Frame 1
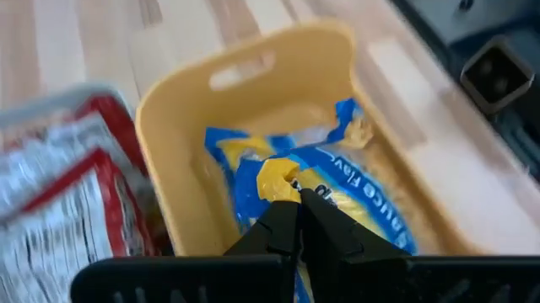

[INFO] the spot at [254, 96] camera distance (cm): 20.3
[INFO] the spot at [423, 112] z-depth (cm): 23.0
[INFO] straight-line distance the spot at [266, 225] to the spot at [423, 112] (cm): 21.0
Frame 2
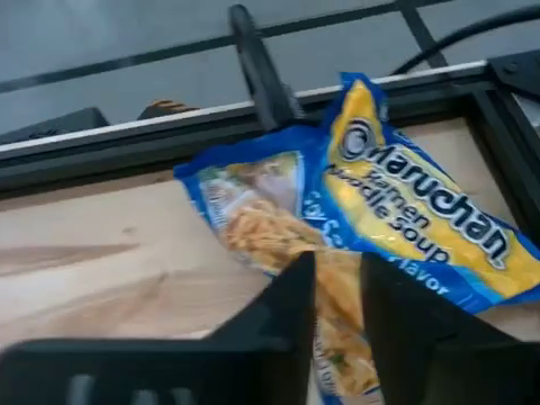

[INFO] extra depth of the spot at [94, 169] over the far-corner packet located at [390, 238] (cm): 7.9
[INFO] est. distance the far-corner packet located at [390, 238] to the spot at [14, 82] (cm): 235.9
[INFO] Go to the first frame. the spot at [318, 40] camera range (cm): 17.6
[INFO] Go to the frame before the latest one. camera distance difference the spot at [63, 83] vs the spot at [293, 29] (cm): 8.3
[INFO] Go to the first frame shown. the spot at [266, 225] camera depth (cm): 7.3
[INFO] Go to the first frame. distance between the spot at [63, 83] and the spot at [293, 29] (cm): 22.4
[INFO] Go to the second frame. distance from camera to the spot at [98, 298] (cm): 17.2
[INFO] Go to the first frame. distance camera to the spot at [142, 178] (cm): 19.1
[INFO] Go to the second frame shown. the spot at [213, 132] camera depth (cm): 19.3
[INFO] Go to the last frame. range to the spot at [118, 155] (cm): 19.9
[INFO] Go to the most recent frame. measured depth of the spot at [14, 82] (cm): 198.2
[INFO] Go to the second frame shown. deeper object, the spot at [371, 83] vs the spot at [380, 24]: spot at [380, 24]
